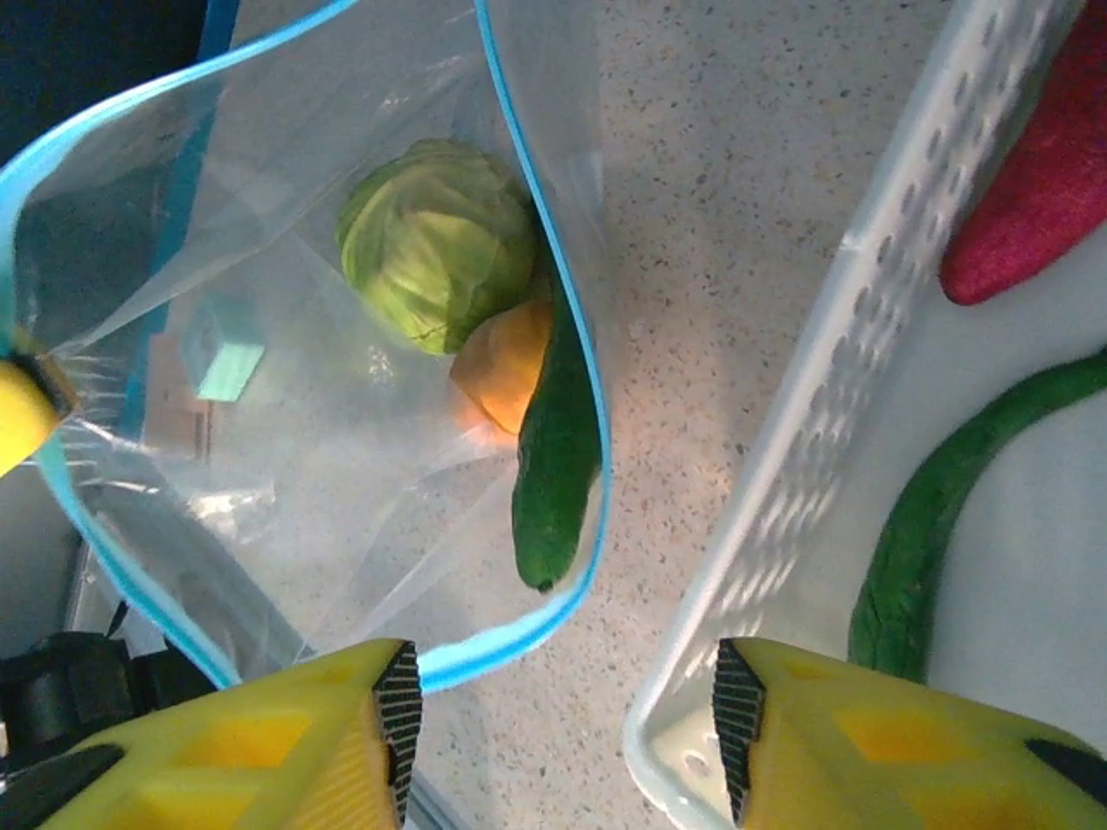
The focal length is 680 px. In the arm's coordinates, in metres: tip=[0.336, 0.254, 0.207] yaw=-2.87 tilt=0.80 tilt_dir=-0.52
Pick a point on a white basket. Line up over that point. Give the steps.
White basket: at (855, 422)
Spot straight below the gripper: (869, 546)
Offset right in the picture ≈ 0.001 m
Offset up in the picture ≈ 0.044 m
Picture right, in the arm's axes = (cos(yaw), sin(yaw)) = (cos(-2.87), sin(-2.87)) = (-0.963, -0.268)
Picture up, in the arm's axes = (-sin(yaw), cos(yaw)) = (0.268, -0.963)
Move = offset right × picture right + offset up × picture up = 0.001 × (-0.963, -0.268) + 0.044 × (0.268, -0.963) = (0.011, -0.043) m
Target = tip + move = (0.336, 0.254) + (0.011, -0.043) = (0.347, 0.211) m
Length of the move = √(0.011² + (-0.043)²) = 0.044 m
Lined up before moving (within 0.02 m)? 0.044 ≥ 0.02, so no
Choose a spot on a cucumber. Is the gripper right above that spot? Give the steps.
Cucumber: at (893, 612)
Spot straight below the gripper: (869, 546)
Offset right in the picture ≈ 0.012 m
Offset up in the picture ≈ -0.018 m
Picture right, in the arm's axes = (cos(yaw), sin(yaw)) = (cos(-2.87), sin(-2.87)) = (-0.963, -0.268)
Picture up, in the arm's axes = (-sin(yaw), cos(yaw)) = (0.268, -0.963)
Move = offset right × picture right + offset up × picture up = 0.012 × (-0.963, -0.268) + (-0.018) × (0.268, -0.963) = (-0.016, 0.014) m
Target = tip + move = (0.336, 0.254) + (-0.016, 0.014) = (0.320, 0.268) m
Length of the move = √((-0.016)² + 0.014²) = 0.021 m
Lined up (within 0.02 m)? 0.021 ≥ 0.02, so no
